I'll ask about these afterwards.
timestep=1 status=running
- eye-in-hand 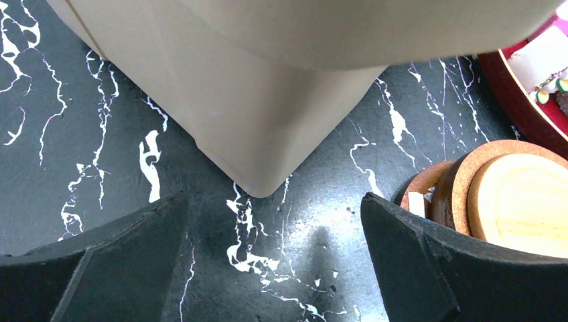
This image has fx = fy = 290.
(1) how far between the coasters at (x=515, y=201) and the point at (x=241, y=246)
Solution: 15.6cm
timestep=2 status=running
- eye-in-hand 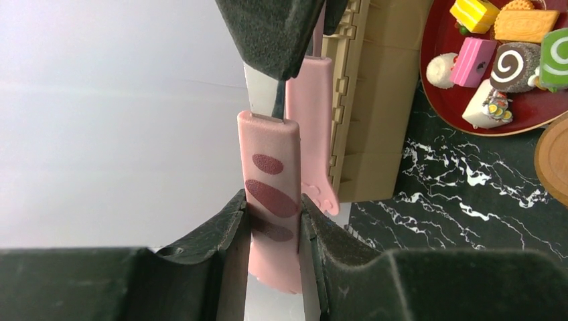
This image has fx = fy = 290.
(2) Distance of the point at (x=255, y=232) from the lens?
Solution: 12.4cm
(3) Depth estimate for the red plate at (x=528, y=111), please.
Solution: 36.3cm
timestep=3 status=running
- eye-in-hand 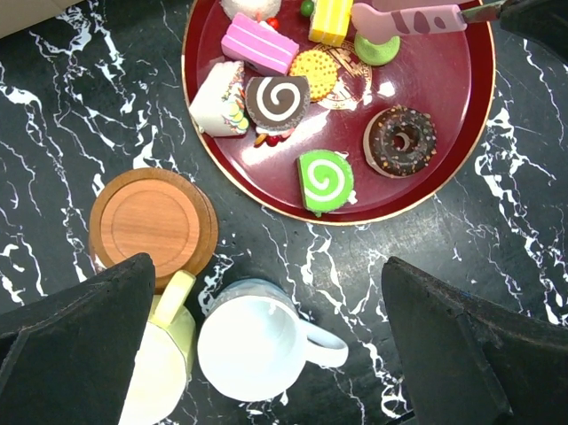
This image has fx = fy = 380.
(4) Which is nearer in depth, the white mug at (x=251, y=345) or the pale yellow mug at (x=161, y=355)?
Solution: The pale yellow mug
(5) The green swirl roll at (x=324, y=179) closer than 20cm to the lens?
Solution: Nope
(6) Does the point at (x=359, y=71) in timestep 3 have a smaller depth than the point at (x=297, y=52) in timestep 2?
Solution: Nope
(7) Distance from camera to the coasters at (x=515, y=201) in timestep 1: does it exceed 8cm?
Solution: Yep
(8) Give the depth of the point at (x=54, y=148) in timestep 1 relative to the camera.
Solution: 18.1cm
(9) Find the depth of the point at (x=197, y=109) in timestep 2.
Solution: 69.4cm
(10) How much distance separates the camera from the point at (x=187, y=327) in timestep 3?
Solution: 32.1cm
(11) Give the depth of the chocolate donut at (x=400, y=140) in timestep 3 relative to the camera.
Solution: 37.9cm
